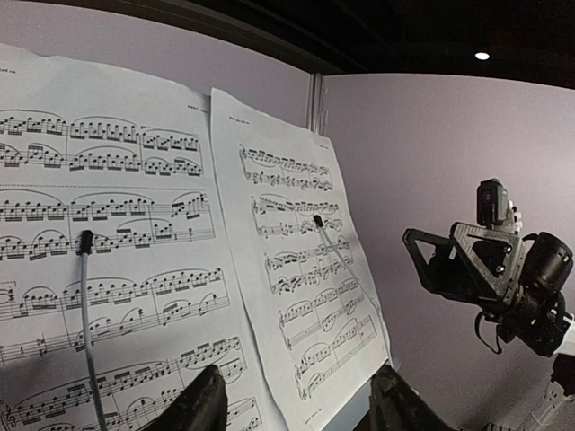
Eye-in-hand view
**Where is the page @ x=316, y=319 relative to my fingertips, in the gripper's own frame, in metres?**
0.017 m to the right, 0.100 m down and 0.143 m forward.

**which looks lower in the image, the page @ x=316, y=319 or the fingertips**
The fingertips.

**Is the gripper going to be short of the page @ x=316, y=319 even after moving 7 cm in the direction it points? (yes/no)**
Yes.

